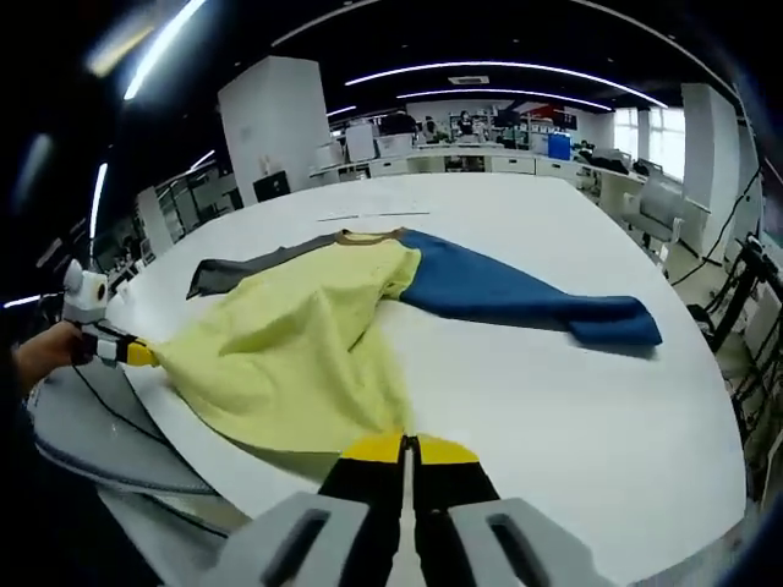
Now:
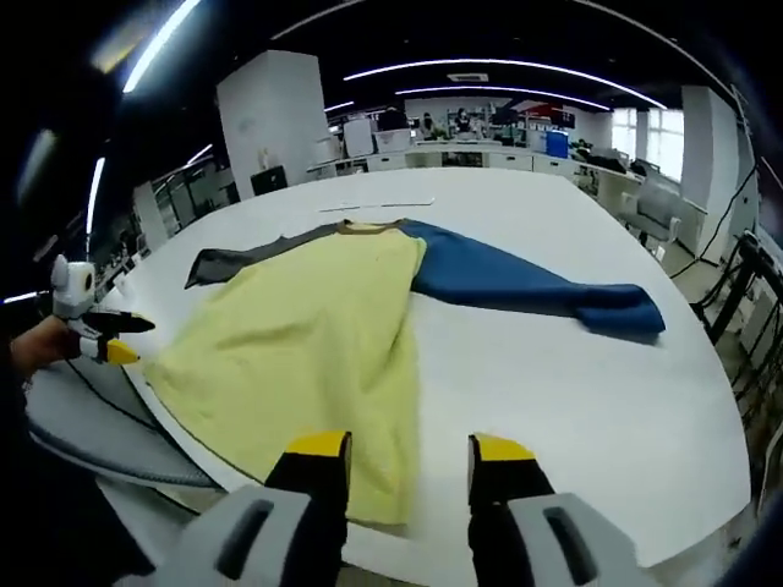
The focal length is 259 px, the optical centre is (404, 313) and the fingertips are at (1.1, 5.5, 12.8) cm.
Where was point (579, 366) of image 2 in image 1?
[569, 382]
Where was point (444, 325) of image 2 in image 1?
[436, 339]
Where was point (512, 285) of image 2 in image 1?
[505, 297]
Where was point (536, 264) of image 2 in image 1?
[531, 275]
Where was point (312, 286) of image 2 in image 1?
[309, 300]
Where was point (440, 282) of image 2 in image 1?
[434, 294]
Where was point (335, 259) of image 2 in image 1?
[333, 271]
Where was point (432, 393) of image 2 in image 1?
[421, 407]
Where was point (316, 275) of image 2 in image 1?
[312, 288]
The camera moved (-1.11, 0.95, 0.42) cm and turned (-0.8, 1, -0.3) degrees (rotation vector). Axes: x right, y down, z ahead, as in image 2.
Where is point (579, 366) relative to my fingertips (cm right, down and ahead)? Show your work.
Match in image 1: (569, 382)
Lens distortion: too large to triangulate
Depth ≈ 16.8 cm
Right of the camera ≈ 13.8 cm
Down from the camera ≈ 4.1 cm
From the fingertips = (right, down, depth) - fingertips = (13.8, 4.1, 16.8) - (1.1, 5.5, 12.8) = (12.7, -1.4, 4.0) cm
Would closing now pinch that exact spot? no
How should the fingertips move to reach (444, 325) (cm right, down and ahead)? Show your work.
Match in image 1: (436, 339)
Lens distortion: small
Corrected for the turn = (436, 339) rotated by (0.8, -1, 0.3) degrees = (431, 335)
Parallax in x = 431 - 444 = -13 px
Pixels from centre = 431 - 404 = 27 px
Depth = (focal length * move right - pixels from centre * move ahead) / parallax = (259 * (-1.11) - 27 * 0.42) / (-13) = (-287.49 - 11.34) / (-13) = -298.83 / (-13) = 23.0 cm
Right of the camera = (x - centre x) * depth / focal length = (444 - 404) * 23.0 / 259 = 3.6 cm
Down from the camera = (y - centre y) * depth / focal length = (325 - 313) * 23.0 / 259 = 1.1 cm
From the fingertips = (right, down, depth) - fingertips = (3.6, 1.1, 23.0) - (1.1, 5.5, 12.8) = (2.5, -4.4, 10.2) cm
Would closing now pinch that exact spot? no
